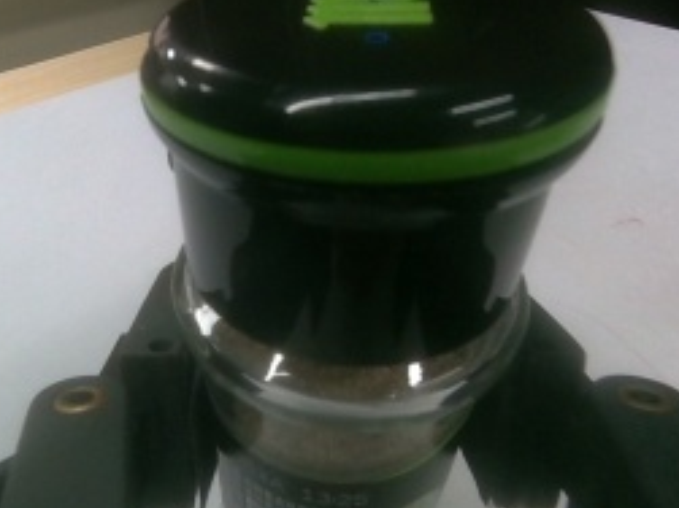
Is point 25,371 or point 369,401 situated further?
point 25,371

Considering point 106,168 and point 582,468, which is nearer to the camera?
point 582,468

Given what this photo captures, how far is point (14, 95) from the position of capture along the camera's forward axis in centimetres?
32.8

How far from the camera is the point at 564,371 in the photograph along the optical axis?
0.242ft

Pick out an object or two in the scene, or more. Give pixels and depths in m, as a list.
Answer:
- jar (366, 195): 0.042 m

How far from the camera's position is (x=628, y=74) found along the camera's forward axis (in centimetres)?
34.0

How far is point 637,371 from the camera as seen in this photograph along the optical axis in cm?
16.9

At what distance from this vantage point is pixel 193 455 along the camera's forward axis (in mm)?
70

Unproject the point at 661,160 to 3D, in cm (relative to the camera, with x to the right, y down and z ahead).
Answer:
(13.4, -3.9, 26.4)

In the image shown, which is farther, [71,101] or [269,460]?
[71,101]

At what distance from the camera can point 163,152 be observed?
0.245 meters

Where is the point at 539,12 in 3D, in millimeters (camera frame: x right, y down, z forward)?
(17, -21, 53)

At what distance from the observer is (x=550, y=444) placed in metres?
0.072

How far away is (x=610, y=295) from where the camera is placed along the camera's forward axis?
7.62 inches

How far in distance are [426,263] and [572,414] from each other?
0.104 feet

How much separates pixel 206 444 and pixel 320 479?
0.017 meters

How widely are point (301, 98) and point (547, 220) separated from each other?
0.655 feet

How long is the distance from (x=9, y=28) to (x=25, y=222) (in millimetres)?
1310
